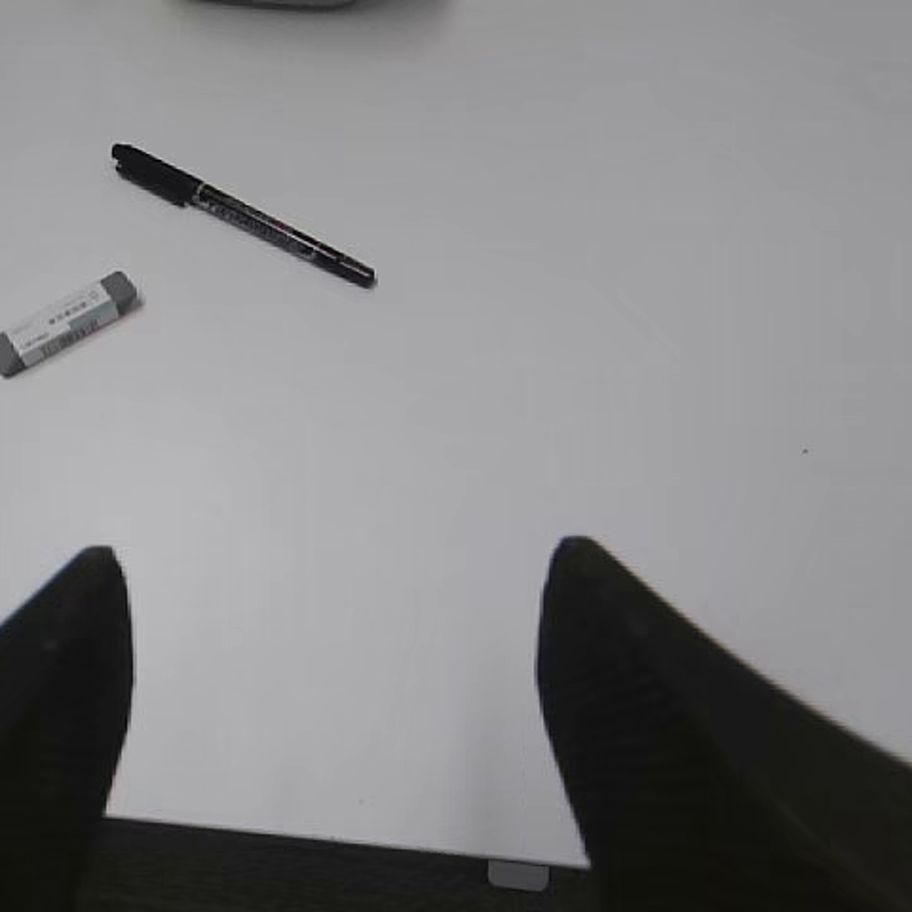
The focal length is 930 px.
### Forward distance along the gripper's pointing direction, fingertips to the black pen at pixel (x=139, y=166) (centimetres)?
33.9 cm.

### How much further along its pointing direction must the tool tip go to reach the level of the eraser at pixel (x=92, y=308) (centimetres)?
27.7 cm.

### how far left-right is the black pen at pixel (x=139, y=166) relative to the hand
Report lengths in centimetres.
Left 8.4 cm.

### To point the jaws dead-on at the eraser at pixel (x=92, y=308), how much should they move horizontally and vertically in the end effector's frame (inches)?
Left 3.8 in and down 1.8 in.

